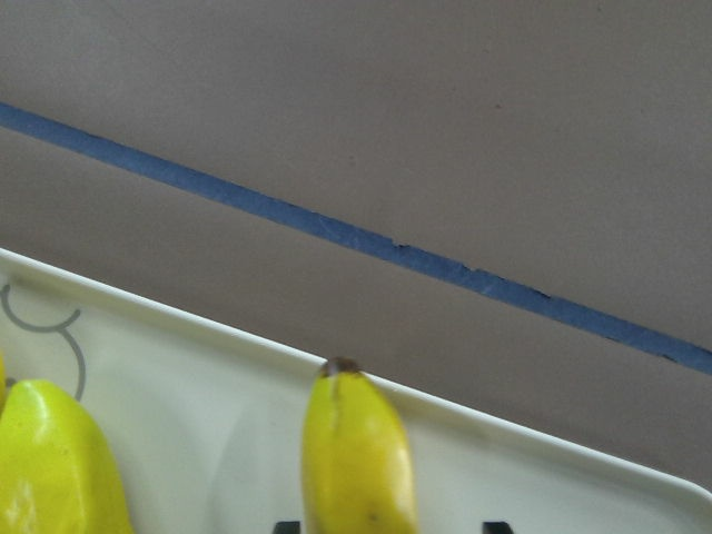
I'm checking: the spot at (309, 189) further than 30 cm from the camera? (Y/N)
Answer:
N
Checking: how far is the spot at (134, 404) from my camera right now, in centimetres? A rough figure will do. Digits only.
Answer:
19
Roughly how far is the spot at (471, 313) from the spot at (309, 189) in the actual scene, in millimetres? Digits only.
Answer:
84
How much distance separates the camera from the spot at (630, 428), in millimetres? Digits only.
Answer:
201
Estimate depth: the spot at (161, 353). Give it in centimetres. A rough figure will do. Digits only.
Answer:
19
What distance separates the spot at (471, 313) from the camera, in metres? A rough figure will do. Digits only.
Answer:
0.21
